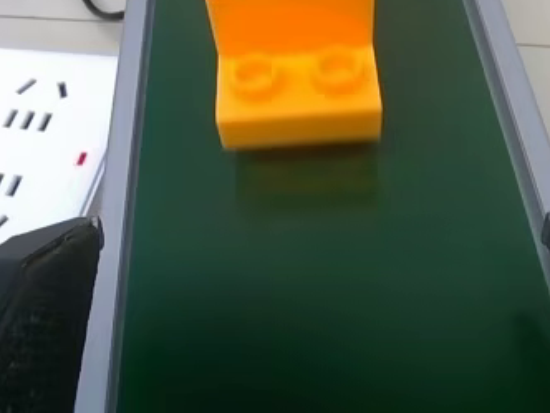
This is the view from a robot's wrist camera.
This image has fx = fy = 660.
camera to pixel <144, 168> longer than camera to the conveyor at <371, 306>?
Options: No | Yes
Yes
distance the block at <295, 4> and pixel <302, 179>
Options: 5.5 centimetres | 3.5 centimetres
3.5 centimetres
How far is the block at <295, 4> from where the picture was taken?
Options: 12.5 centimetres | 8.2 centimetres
12.5 centimetres
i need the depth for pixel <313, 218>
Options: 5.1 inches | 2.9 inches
5.1 inches
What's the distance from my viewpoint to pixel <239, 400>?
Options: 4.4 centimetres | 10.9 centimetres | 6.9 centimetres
10.9 centimetres
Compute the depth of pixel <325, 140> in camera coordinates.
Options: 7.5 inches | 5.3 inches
5.3 inches
